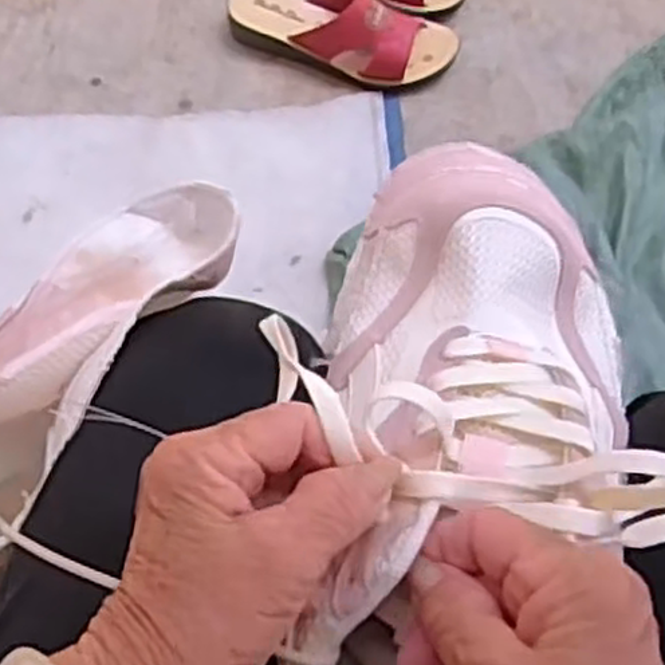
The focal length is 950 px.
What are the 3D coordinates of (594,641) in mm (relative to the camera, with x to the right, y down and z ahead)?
(69, 82, 268)

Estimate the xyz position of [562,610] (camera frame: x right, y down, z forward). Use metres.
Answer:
(0.062, 0.076, 0.275)

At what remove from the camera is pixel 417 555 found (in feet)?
1.045

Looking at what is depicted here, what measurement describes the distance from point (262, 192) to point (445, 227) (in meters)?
0.523

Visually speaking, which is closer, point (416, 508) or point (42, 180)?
point (416, 508)

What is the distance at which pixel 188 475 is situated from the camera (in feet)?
0.943

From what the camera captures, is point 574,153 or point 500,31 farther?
point 500,31

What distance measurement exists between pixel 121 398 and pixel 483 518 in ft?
0.533

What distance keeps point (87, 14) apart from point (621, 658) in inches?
35.41

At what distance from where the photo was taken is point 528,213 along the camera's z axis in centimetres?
39.5

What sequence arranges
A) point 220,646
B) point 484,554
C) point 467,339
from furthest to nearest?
point 467,339 > point 484,554 > point 220,646

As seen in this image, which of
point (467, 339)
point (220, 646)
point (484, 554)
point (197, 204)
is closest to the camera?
point (220, 646)

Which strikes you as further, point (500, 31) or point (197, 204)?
point (500, 31)

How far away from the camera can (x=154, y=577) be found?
275 mm

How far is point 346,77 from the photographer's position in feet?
3.168

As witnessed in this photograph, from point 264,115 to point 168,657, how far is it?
747 millimetres

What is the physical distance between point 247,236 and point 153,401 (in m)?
0.499

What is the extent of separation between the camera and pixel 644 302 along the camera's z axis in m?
0.893

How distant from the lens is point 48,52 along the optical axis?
0.957 m

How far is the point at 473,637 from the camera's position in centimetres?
28.2

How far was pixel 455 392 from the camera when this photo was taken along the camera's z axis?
0.348 m

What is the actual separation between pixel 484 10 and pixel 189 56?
0.320 m

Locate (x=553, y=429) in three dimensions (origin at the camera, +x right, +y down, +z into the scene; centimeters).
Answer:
(7.7, 3.4, 34.7)
